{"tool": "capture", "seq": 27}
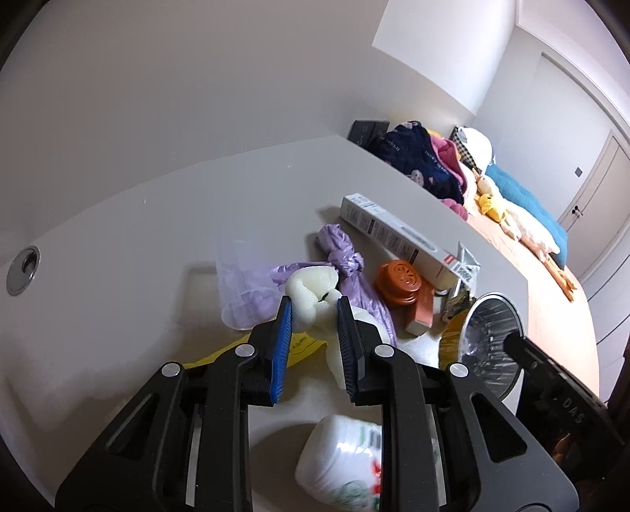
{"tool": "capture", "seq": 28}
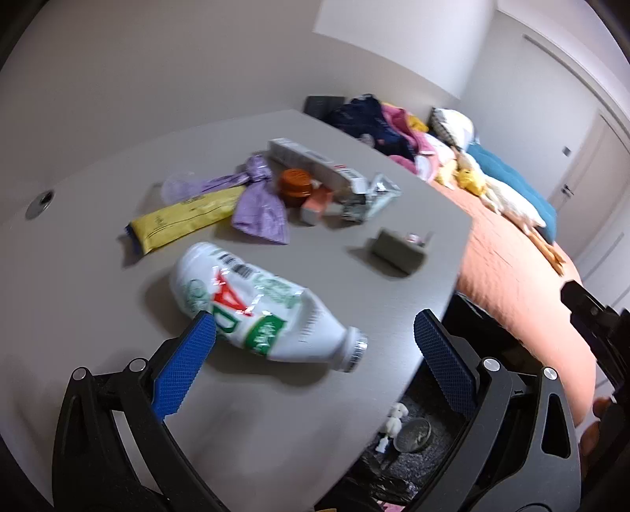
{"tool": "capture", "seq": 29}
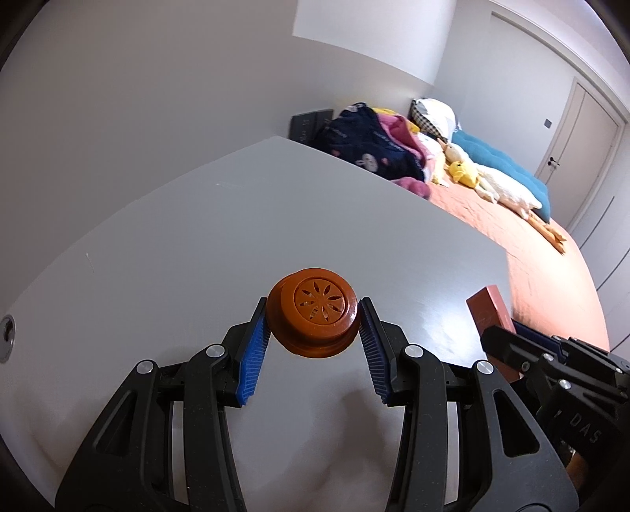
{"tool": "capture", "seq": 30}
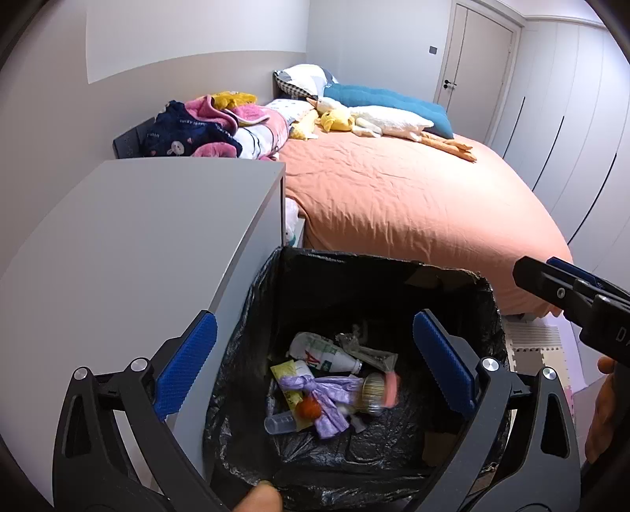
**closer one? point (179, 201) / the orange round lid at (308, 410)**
point (179, 201)

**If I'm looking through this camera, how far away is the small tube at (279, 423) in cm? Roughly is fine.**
approx. 33 cm

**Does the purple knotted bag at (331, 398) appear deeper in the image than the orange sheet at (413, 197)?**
no

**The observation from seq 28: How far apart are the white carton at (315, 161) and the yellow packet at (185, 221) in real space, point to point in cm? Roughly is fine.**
approx. 17 cm

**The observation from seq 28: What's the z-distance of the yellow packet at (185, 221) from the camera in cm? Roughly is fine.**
approx. 20 cm

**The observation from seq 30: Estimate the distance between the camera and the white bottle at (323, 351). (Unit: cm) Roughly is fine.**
approx. 43 cm

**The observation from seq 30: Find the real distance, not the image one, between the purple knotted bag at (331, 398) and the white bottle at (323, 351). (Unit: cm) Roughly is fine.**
approx. 9 cm

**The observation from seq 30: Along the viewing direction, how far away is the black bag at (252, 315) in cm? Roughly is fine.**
approx. 30 cm

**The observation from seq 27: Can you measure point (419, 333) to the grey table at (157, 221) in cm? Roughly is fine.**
approx. 28 cm

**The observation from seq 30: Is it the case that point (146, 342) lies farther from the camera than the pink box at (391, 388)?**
no

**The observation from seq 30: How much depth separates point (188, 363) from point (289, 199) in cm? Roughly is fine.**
approx. 70 cm

